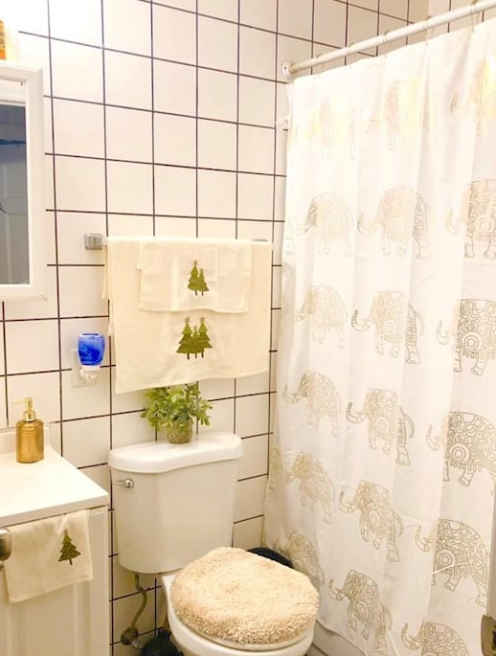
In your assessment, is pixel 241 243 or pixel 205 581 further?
pixel 241 243

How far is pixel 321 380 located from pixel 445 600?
759 millimetres

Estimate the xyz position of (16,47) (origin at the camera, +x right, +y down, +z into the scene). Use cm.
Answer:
(-59, -72, 171)

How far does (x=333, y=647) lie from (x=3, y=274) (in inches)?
61.7

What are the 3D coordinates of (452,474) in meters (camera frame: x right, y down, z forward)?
(0.52, 0.38, 1.65)

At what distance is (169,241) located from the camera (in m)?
1.98

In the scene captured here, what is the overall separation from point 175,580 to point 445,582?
2.40 ft

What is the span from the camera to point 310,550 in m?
2.19

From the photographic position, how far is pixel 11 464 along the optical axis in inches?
69.3

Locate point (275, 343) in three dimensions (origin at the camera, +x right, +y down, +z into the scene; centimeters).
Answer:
(10, 6, 235)

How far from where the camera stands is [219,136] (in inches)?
84.3

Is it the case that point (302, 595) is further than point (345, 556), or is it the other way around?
point (345, 556)

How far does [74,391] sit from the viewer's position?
6.39 feet

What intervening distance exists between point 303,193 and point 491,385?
949 mm

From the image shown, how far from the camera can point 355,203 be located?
1.98m

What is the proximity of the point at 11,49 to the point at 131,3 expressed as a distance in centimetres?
43

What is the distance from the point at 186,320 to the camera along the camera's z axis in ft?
6.76

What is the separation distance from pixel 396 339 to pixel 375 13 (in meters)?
1.30

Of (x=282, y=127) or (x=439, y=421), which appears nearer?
(x=439, y=421)

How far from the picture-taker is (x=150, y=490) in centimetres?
192

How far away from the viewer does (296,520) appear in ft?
7.39
